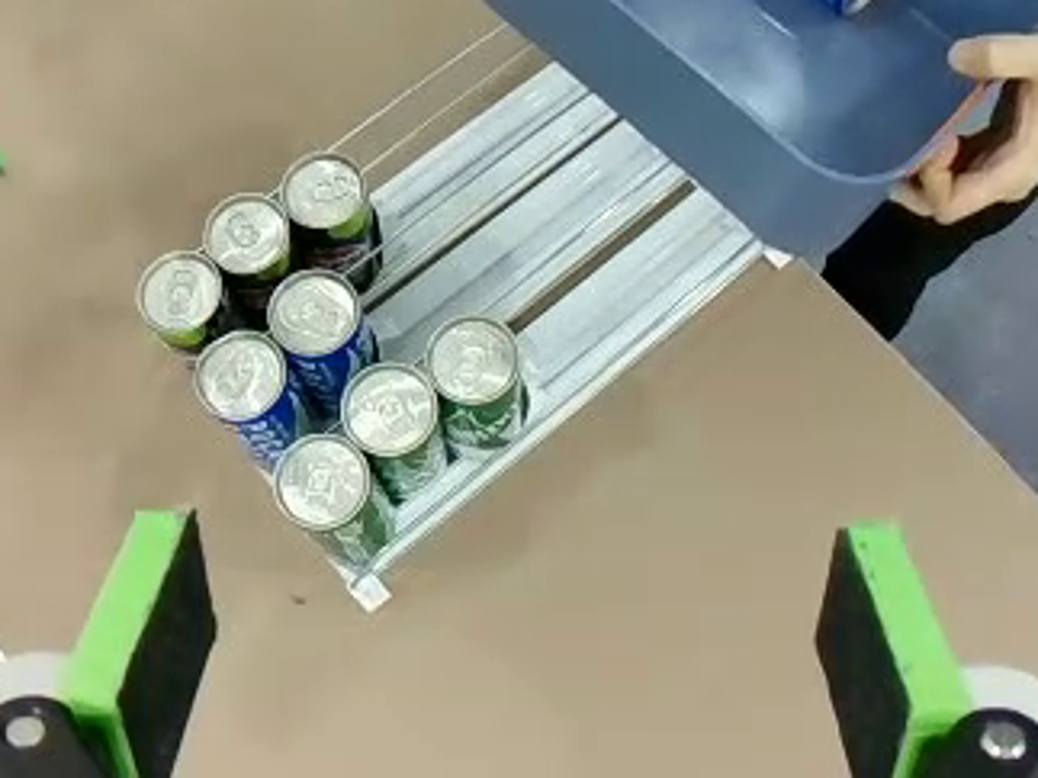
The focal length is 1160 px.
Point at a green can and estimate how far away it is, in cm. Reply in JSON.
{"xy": [326, 490], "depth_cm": 59.3}
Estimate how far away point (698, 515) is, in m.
0.720
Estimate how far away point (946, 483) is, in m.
0.721
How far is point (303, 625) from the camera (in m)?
0.698
